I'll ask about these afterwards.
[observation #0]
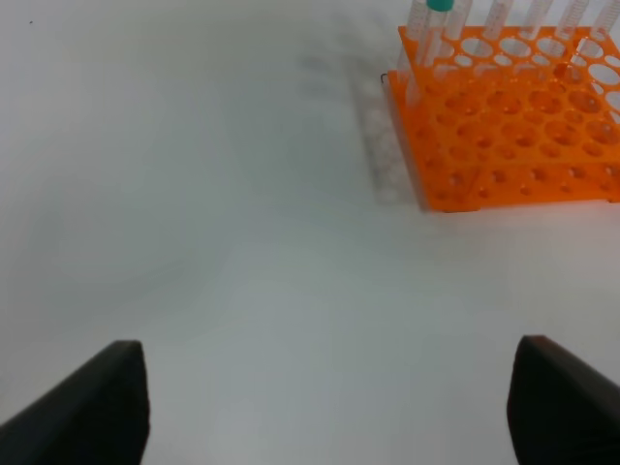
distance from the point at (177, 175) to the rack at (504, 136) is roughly 25.1 centimeters
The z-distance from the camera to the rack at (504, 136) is 45.8 centimeters.
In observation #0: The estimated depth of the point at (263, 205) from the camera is 42.8 centimeters.
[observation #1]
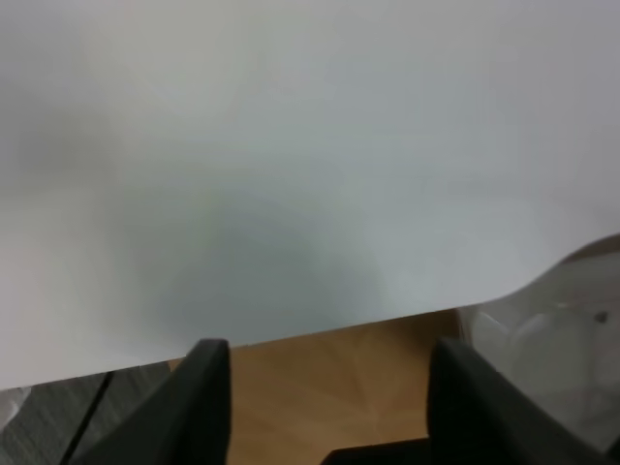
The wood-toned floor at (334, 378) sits 68.9 centimeters from the camera.
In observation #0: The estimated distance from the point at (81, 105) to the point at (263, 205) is 17.2 centimeters.
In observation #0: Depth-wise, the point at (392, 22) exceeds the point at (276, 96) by 8.4 centimeters.
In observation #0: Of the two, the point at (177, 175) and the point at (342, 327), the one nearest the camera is the point at (342, 327).
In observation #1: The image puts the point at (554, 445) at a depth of 8.2 centimeters.
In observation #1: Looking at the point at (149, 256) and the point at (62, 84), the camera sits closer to the point at (62, 84).
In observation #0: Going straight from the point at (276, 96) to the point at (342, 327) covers 22.5 centimeters.
